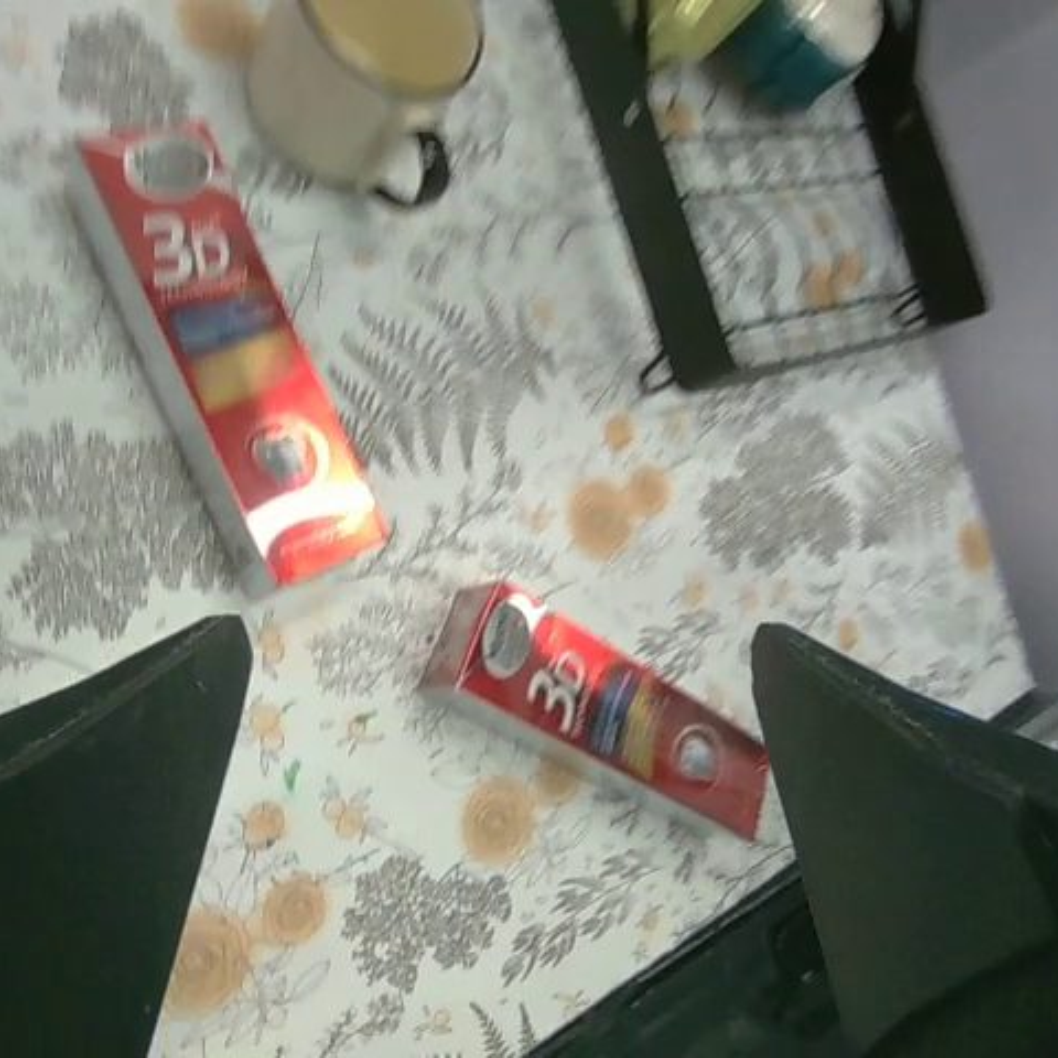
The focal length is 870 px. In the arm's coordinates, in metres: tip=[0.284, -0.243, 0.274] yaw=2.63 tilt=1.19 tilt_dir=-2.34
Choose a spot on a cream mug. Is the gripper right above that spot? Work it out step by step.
Cream mug: pixel (353, 78)
Where the gripper would land: (175, 700)
Offset right in the picture ≈ 0.029 m
Offset up in the picture ≈ 0.253 m
Picture right, in the arm's axes = (cos(yaw), sin(yaw)) = (cos(2.63), sin(2.63)) = (-0.872, 0.490)
Picture up, in the arm's axes = (-sin(yaw), cos(yaw)) = (-0.490, -0.872)
Move = offset right × picture right + offset up × picture up = 0.029 × (-0.872, 0.490) + 0.253 × (-0.490, -0.872) = (-0.149, -0.206) m
New position = tip + move = (0.284, -0.243) + (-0.149, -0.206) = (0.135, -0.449) m
Length of the move = √((-0.149)² + (-0.206)²) = 0.254 m
Lined up (within 0.02 m)? 0.254 ≥ 0.02, so no
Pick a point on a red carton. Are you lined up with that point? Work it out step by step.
Red carton: pixel (530, 673)
Where the gripper would land: (175, 700)
Offset right in the picture ≈ 0.149 m
Offset up in the picture ≈ 0.017 m
Picture right, in the arm's axes = (cos(yaw), sin(yaw)) = (cos(2.63), sin(2.63)) = (-0.872, 0.490)
Picture up, in the arm's axes = (-sin(yaw), cos(yaw)) = (-0.490, -0.872)
Move = offset right × picture right + offset up × picture up = 0.149 × (-0.872, 0.490) + 0.017 × (-0.490, -0.872) = (-0.138, 0.058) m
New position = tip + move = (0.284, -0.243) + (-0.138, 0.058) = (0.146, -0.185) m
Length of the move = √((-0.138)² + 0.058²) = 0.150 m
Lined up (within 0.02 m)? 0.150 ≥ 0.02, so no
